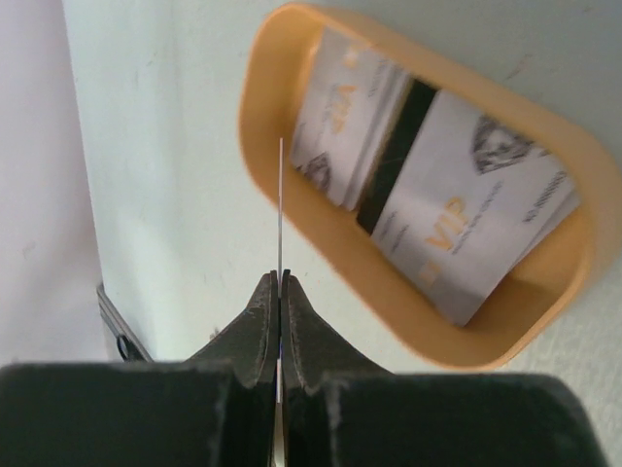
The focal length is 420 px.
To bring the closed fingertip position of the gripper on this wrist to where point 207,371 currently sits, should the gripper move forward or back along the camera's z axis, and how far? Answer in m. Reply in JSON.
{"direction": "back", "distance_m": 0.116}

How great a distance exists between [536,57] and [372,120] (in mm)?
75

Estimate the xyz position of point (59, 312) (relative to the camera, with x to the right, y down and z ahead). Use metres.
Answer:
(-0.536, 0.169, 0.856)

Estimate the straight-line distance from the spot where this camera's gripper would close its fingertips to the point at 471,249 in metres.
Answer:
0.086

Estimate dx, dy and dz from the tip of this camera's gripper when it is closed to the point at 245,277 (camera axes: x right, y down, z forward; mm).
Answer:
(-48, 23, 223)

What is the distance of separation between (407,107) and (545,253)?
0.289 feet

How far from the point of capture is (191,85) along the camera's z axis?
1.231 feet

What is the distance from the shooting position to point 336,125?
0.230m

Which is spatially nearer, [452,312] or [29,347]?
[452,312]

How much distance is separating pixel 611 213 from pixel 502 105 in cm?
4.8

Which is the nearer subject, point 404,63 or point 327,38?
point 404,63

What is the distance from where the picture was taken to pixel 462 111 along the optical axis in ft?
0.567

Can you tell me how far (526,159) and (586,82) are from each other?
32mm

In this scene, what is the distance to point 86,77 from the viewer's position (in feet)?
2.042

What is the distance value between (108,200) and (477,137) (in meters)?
0.643

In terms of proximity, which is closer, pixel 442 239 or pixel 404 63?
pixel 404 63

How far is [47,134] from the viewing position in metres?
0.744

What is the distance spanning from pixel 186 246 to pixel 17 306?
1.891ft

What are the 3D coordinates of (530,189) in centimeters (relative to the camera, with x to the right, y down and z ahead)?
(8.0, -1.6, 15.9)

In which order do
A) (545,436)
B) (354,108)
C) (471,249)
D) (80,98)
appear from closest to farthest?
(545,436)
(471,249)
(354,108)
(80,98)

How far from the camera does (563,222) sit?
157mm

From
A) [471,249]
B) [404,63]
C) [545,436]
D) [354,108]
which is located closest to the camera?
[545,436]

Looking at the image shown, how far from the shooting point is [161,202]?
1.602 ft

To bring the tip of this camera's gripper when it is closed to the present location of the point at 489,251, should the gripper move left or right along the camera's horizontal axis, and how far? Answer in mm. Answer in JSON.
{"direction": "right", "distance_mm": 84}

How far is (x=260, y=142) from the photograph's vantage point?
0.256m

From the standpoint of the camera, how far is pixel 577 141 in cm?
14.4

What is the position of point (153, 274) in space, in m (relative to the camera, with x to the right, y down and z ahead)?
(-0.220, 0.057, 0.570)
